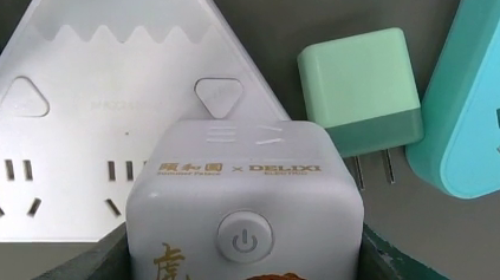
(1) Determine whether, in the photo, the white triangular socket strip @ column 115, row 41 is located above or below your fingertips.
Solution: above
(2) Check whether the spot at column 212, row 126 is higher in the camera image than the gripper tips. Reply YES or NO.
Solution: YES
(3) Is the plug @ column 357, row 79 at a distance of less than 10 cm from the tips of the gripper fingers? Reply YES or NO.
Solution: YES
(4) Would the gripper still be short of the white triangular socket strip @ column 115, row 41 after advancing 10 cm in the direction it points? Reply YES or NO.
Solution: NO
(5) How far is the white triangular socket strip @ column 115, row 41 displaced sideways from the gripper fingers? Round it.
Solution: 4 cm to the left
